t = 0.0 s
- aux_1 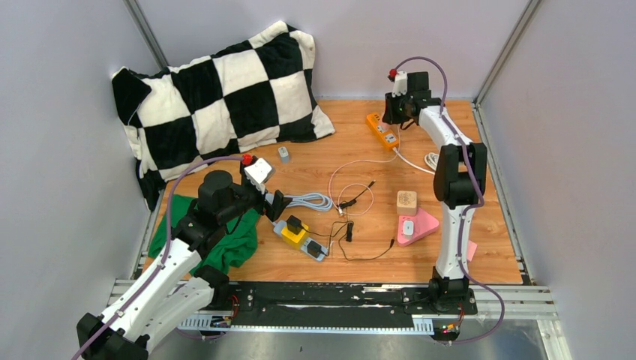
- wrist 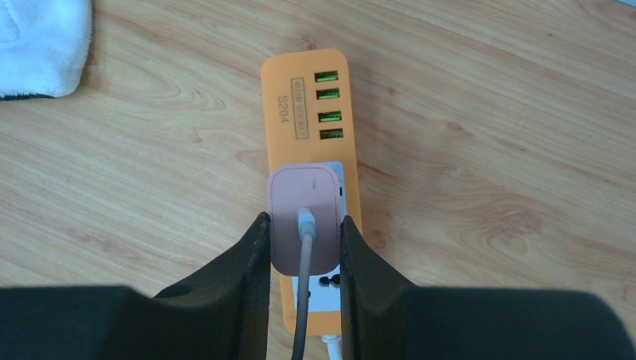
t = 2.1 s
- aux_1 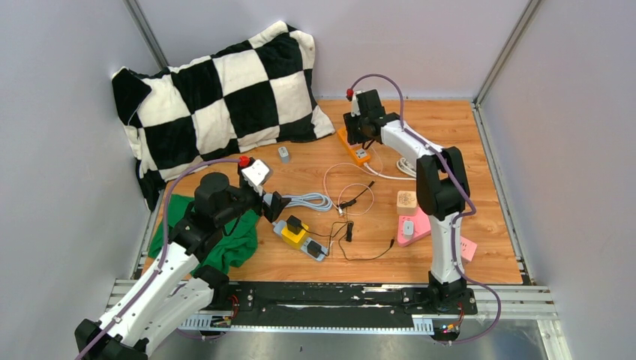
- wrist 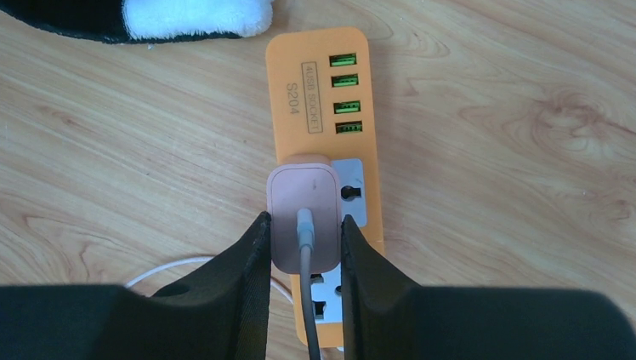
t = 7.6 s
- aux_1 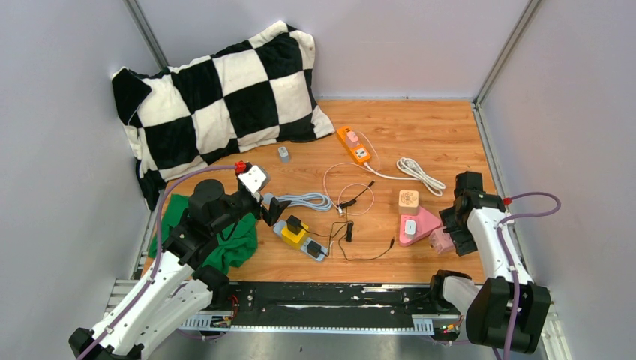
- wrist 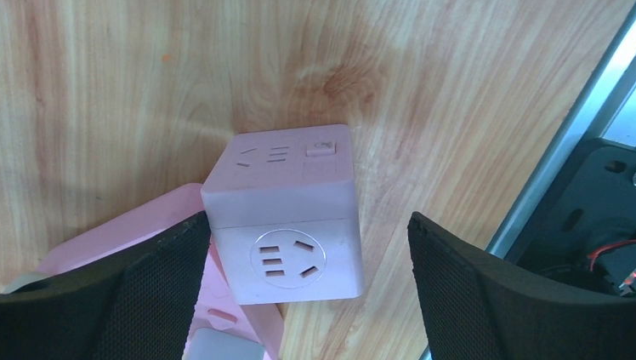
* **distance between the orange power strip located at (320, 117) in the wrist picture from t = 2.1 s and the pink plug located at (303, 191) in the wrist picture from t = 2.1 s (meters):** 0.05
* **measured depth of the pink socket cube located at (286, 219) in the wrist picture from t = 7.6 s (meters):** 0.14
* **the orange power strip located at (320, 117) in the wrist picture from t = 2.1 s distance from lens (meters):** 0.17
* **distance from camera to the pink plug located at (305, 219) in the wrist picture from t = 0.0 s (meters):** 0.13
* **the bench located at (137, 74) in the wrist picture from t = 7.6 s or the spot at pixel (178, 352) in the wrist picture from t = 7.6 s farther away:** bench located at (137, 74) in the wrist picture from t = 7.6 s
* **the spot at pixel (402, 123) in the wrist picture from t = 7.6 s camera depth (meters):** 0.18
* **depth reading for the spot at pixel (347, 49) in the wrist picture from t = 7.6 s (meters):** 0.17
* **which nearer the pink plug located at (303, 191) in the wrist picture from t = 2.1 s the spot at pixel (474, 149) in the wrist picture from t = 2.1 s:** pink plug located at (303, 191) in the wrist picture from t = 2.1 s
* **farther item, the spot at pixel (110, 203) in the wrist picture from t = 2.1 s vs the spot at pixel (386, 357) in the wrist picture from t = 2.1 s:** spot at pixel (110, 203) in the wrist picture from t = 2.1 s
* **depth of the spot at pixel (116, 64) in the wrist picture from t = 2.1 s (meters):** 0.21
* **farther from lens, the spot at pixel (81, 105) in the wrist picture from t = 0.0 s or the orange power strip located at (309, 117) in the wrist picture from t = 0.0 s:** spot at pixel (81, 105) in the wrist picture from t = 0.0 s
